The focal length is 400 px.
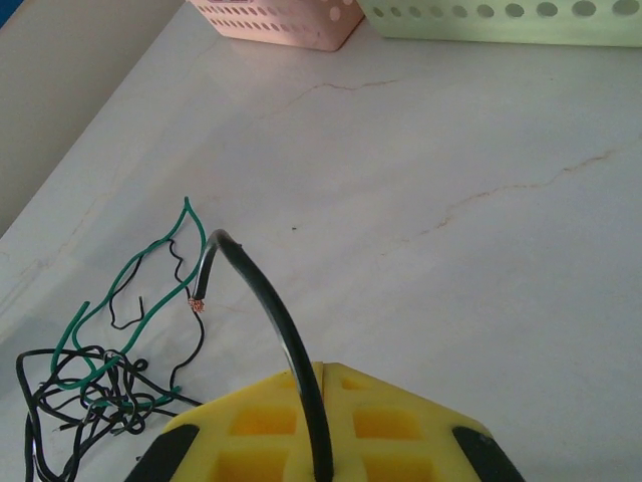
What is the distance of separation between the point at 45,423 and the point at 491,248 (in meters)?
0.314

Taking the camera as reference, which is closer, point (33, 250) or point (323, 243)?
point (323, 243)

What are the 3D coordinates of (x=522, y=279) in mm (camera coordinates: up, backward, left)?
(-15, -148, -77)

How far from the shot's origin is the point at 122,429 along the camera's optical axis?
0.226 metres

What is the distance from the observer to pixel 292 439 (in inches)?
2.38

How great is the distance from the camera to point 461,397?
14.1cm

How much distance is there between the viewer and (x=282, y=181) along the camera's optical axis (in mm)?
254

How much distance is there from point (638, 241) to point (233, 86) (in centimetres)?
32.2

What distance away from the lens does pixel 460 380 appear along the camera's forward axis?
14.3cm

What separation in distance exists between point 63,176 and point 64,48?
219 millimetres

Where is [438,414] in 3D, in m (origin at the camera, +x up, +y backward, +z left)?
(-0.030, -0.068, -0.021)

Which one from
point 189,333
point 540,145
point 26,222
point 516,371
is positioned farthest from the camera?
point 26,222

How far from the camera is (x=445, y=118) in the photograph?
0.203 metres

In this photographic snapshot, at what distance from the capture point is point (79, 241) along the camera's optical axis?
386mm

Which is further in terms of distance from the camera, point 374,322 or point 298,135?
point 298,135

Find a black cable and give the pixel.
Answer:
[271, 310]

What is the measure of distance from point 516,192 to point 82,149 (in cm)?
53.9

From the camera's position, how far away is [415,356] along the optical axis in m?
0.156
